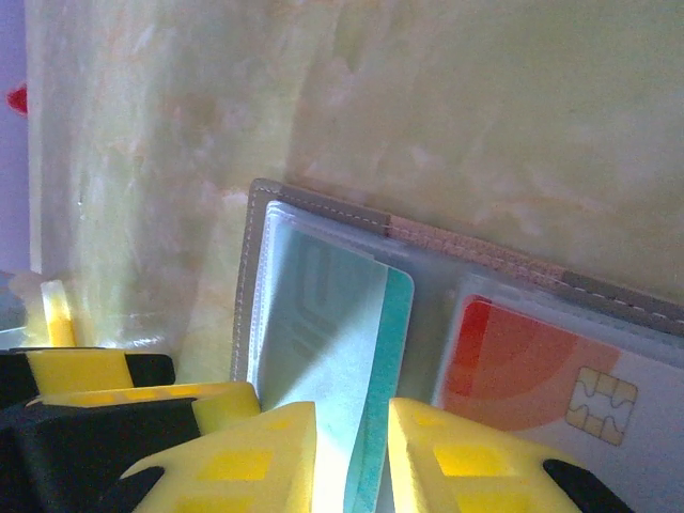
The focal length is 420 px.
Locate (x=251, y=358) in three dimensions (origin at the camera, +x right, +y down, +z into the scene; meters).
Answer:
(-0.034, 0.037, 0.153)

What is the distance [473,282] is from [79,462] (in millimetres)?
95

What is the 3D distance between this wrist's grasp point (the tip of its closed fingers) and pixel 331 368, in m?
0.026

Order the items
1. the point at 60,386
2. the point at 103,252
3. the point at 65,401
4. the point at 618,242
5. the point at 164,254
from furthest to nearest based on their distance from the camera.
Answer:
the point at 103,252 → the point at 164,254 → the point at 60,386 → the point at 65,401 → the point at 618,242

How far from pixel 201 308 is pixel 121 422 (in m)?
0.092

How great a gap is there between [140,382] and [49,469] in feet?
0.407

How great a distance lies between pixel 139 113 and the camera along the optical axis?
22.4cm

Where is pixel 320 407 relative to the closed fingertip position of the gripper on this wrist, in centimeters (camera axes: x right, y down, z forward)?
(-0.9, 0.7, 2.9)

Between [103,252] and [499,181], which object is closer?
[499,181]

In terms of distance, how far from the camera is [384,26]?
0.363 feet

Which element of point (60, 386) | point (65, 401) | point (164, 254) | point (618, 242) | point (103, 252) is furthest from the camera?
point (103, 252)

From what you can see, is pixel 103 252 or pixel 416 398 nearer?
pixel 416 398

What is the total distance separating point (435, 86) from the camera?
10.1cm

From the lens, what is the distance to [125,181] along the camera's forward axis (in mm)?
242

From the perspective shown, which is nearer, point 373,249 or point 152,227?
point 373,249

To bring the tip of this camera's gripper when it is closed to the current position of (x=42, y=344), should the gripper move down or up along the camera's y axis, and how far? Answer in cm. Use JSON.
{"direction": "down", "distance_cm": 3.6}

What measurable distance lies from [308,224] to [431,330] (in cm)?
4.9

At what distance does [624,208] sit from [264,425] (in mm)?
78

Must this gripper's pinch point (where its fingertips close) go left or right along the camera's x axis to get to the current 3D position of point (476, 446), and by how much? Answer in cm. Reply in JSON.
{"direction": "right", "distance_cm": 2.1}

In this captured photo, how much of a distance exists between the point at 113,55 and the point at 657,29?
0.274m

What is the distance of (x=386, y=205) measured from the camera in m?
0.113

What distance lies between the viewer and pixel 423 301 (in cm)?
10.3

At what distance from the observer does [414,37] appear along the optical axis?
0.343ft

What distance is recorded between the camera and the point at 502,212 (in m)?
0.091

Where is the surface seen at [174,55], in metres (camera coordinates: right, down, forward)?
(-0.080, -0.095, 0.193)

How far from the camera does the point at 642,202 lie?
0.241ft

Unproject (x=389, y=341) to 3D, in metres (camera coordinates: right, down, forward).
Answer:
(0.011, 0.021, 0.106)
